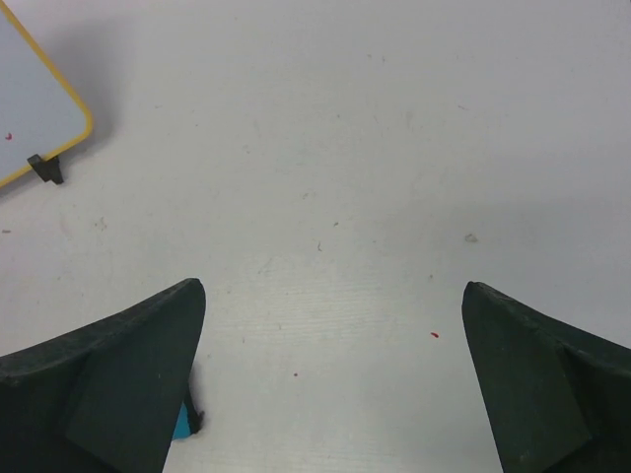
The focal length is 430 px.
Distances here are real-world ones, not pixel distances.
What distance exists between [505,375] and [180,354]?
9.2cm

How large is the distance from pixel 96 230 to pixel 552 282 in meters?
0.48

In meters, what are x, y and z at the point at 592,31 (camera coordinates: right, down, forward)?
(0.289, -0.215, 0.424)

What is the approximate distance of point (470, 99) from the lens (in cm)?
43.5

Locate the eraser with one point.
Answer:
(184, 422)

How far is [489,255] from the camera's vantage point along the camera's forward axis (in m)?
0.39

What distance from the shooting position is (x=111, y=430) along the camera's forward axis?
9.1 centimetres

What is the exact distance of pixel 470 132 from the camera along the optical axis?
426mm

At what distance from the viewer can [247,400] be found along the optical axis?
40.7cm

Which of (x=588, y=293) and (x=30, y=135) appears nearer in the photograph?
(x=588, y=293)

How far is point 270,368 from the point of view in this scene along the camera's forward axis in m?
0.41

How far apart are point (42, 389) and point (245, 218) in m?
0.39

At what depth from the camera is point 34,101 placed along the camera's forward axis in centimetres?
47.6

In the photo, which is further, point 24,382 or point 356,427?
point 356,427

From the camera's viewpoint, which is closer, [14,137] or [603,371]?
[603,371]

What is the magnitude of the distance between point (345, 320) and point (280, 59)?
0.31 metres

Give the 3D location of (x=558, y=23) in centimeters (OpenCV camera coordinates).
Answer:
(25.9, -22.7, 43.5)

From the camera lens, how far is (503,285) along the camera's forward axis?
1.247ft
